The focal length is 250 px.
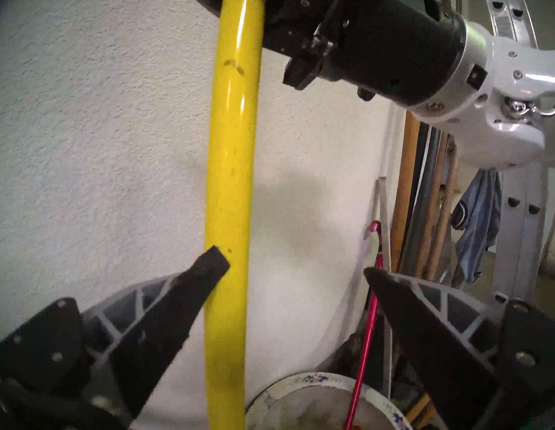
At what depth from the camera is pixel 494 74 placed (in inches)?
4.68

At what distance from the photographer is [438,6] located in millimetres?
109

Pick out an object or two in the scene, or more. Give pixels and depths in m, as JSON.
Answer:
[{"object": "red rod", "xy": [363, 354], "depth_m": 0.536}]

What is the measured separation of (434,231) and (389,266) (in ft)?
0.99

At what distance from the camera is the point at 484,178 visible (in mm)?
1019

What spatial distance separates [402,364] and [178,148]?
96.6 cm

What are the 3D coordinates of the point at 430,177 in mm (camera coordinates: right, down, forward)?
(494, -120, 734)

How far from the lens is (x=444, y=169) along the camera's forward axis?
2.549 ft

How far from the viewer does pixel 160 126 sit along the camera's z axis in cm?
23.8

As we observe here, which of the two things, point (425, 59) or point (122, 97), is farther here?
point (122, 97)

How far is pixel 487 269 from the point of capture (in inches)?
74.24

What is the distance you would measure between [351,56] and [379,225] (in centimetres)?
57.8

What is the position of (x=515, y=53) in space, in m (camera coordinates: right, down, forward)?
(0.169, -0.115, 0.123)

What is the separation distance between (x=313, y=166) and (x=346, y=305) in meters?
0.47

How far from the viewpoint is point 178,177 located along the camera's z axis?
268mm

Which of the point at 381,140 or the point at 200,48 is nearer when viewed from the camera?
the point at 200,48

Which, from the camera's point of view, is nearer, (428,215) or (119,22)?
(119,22)

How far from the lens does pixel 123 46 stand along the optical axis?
0.19 metres
